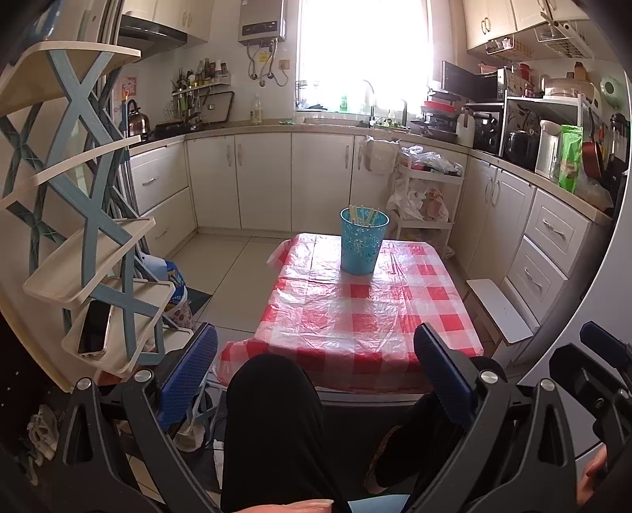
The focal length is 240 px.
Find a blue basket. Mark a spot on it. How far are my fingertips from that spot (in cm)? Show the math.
Where the fingertips would meet: pixel (313, 320), depth ~ 13.1 cm
Blue basket: pixel (360, 243), depth ~ 61.5 cm
Ahead = object depth - fingertip depth = 61.5 - 13.1 = 48.4 cm
Right of the fingertips ~ 11.9 cm
Down from the fingertips ~ -6.9 cm
Total distance = sqrt(ahead**2 + right**2 + down**2) = sqrt(48.4**2 + 11.9**2 + (-6.9)**2) = 50.3 cm
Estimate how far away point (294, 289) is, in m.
0.610
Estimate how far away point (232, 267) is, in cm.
142.0
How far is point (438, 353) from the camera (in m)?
0.085
